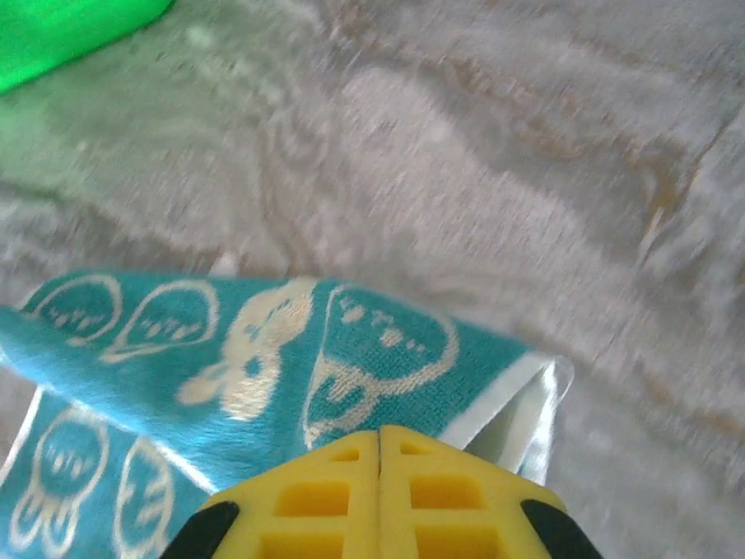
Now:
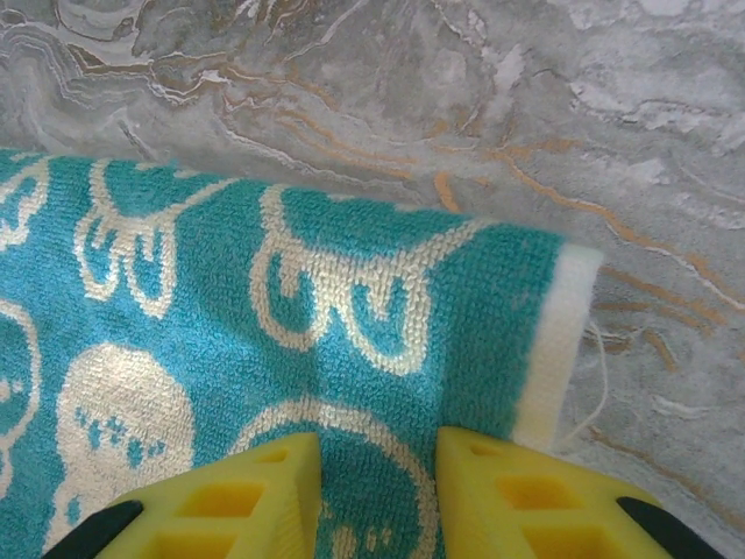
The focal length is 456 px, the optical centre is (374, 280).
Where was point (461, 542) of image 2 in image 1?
on the gripper
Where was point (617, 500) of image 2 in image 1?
on the gripper
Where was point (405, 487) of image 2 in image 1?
out of view
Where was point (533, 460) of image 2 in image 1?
on the gripper
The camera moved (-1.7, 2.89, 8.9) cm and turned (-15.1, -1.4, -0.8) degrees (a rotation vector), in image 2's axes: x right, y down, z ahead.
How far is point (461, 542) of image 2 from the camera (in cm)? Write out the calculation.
Same point in image 1: it moves with the camera, so can't triangulate
Depth by eye ≈ 7.2 cm
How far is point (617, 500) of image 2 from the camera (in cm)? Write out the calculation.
Same point in image 1: it moves with the camera, so can't triangulate
Depth by eye ≈ 6.3 cm
